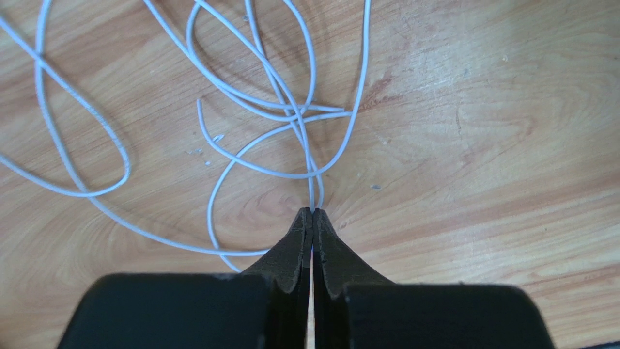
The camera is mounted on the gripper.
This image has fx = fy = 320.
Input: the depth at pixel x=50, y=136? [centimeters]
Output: About 14.9 cm.
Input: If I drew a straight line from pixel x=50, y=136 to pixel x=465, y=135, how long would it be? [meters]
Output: About 0.194 m.
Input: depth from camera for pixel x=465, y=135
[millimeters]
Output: About 139 mm.
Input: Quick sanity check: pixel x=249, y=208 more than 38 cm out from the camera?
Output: No.
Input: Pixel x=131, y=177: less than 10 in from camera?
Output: Yes.
